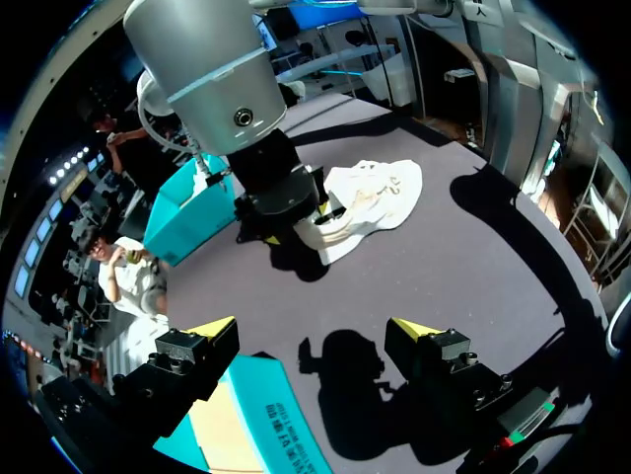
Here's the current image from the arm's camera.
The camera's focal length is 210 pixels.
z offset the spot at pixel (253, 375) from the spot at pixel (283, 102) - 6.7 centimeters
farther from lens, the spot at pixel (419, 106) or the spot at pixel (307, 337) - the spot at pixel (419, 106)
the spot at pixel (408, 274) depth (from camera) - 32.5 centimeters
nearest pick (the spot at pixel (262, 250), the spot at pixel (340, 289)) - the spot at pixel (340, 289)
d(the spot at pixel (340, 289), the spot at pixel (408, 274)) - 12.2 centimeters
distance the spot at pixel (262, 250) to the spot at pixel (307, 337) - 22.9 centimeters
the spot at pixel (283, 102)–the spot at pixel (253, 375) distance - 32.6 centimeters
